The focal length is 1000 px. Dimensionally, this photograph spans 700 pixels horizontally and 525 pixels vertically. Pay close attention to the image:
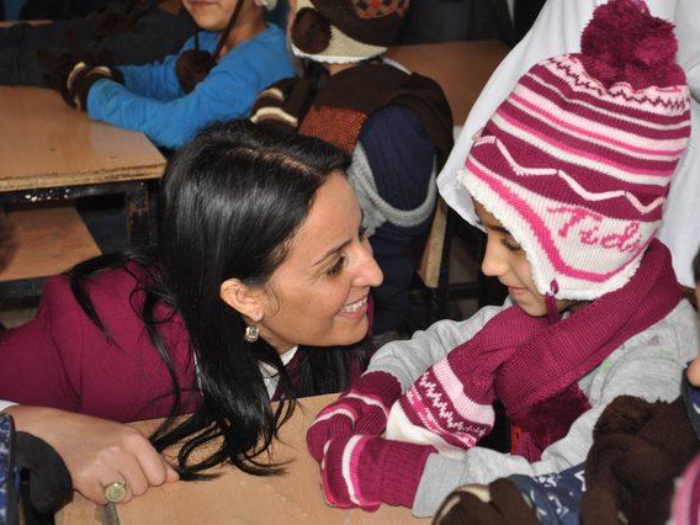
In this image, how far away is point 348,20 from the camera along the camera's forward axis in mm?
2629

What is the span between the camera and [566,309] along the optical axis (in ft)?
5.72

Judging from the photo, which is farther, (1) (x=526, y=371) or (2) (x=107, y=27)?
(2) (x=107, y=27)

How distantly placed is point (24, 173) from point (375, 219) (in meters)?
0.91

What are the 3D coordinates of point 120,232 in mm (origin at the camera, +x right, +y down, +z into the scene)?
(-816, -107, 3576)

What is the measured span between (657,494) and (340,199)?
81 centimetres

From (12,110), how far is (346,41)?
1.15 meters

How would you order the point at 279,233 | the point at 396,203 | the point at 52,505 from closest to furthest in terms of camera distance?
the point at 52,505, the point at 279,233, the point at 396,203

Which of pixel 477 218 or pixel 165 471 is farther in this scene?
pixel 477 218

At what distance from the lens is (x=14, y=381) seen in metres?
1.74

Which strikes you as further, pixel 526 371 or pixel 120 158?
pixel 120 158

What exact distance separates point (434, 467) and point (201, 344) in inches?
20.7

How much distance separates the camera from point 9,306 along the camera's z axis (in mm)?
3794

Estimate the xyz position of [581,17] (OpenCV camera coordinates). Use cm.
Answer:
(48, -51, 208)

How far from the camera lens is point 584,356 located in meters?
1.51

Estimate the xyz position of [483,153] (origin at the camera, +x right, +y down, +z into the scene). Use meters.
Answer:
(0.22, -0.18, 1.64)

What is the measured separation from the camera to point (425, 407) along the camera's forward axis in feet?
5.23

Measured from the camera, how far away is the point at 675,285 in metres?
1.60

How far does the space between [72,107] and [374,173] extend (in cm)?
116

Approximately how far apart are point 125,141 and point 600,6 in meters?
1.66

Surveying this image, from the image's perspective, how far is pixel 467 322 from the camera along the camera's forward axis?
182cm

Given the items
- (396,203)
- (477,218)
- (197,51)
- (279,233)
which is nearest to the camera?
(279,233)

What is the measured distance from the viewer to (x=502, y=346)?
1.63m
